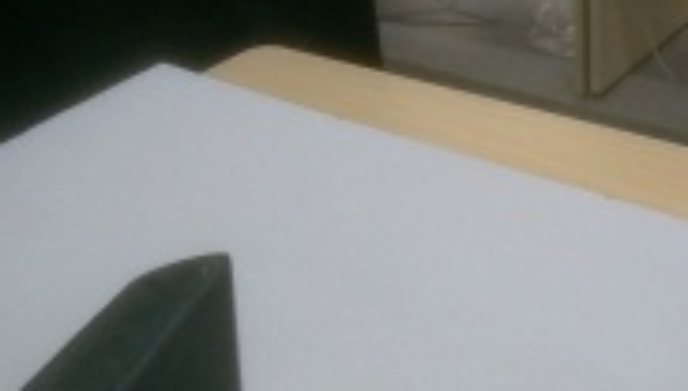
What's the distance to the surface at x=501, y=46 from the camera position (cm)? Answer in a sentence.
Looking through the camera, the surface at x=501, y=46 is about 219.3 cm away.
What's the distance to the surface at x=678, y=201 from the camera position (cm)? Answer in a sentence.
Looking through the camera, the surface at x=678, y=201 is about 44.8 cm away.
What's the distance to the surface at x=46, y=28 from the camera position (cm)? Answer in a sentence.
Looking through the camera, the surface at x=46, y=28 is about 109.5 cm away.
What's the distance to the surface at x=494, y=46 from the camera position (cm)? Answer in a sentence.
Looking through the camera, the surface at x=494, y=46 is about 220.0 cm away.
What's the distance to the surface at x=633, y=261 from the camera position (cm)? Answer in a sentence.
Looking through the camera, the surface at x=633, y=261 is about 37.9 cm away.
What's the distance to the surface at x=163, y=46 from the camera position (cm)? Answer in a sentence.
Looking through the camera, the surface at x=163, y=46 is about 123.3 cm away.
